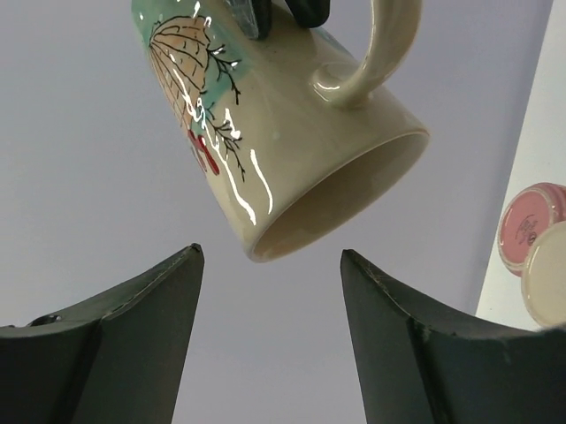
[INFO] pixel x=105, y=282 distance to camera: 24in
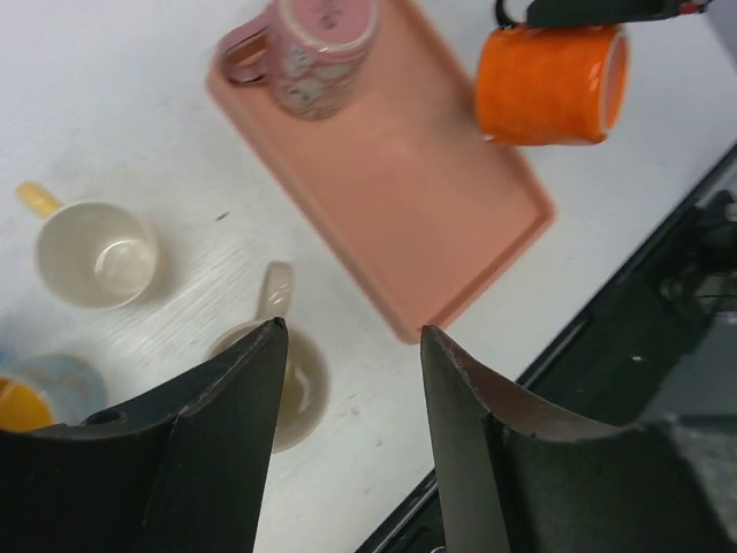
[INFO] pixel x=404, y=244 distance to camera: 19in
